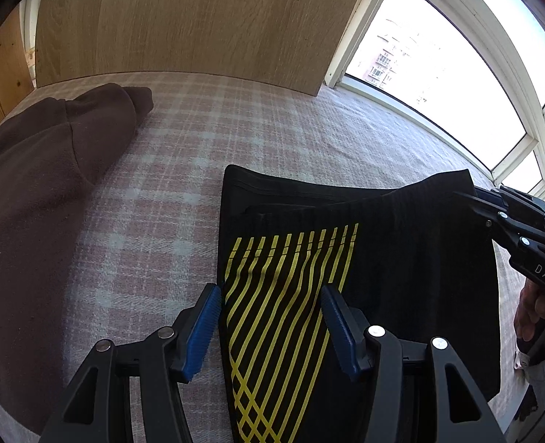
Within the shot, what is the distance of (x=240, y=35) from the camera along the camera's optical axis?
9.40 inches

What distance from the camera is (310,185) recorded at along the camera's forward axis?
7.41 inches

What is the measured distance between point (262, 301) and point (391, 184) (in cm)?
22.0

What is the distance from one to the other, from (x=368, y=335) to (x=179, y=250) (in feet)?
0.383

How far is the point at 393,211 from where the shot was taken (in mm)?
147

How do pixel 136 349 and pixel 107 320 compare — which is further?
pixel 107 320

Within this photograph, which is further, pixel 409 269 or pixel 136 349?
pixel 409 269

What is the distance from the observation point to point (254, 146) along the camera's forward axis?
8.29 inches

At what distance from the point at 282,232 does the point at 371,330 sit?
3.35 inches

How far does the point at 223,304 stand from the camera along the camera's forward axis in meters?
0.121

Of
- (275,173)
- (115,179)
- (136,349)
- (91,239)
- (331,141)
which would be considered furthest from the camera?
(331,141)

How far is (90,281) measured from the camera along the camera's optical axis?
0.103 m

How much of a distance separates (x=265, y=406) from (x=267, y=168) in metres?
0.181

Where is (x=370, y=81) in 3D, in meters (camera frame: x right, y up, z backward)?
(0.227, 0.327, -0.416)

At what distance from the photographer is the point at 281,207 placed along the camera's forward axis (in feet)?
0.516

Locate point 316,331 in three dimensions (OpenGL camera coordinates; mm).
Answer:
(26, -64, -118)

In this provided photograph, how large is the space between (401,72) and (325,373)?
1.961 feet

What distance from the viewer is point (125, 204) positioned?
0.139m

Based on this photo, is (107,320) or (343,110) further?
(343,110)

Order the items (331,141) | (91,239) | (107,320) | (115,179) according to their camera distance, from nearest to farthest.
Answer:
(107,320), (91,239), (115,179), (331,141)

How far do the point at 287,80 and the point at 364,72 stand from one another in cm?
23.8

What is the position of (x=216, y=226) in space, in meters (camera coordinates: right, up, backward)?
(-0.038, -0.003, -0.152)

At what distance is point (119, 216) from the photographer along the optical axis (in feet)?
0.434
